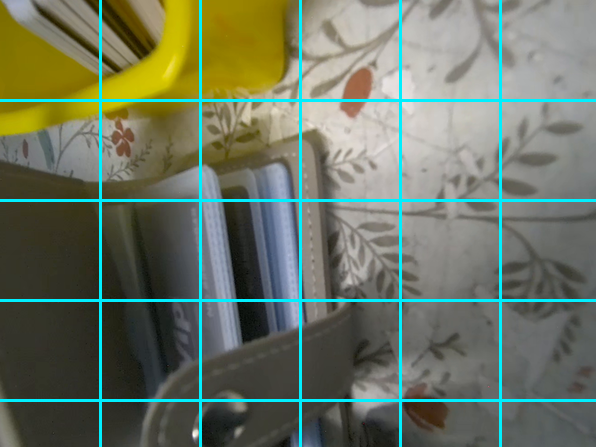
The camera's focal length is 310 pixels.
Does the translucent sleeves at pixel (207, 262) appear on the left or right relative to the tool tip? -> Left
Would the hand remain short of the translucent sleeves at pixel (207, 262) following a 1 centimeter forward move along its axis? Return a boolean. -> True
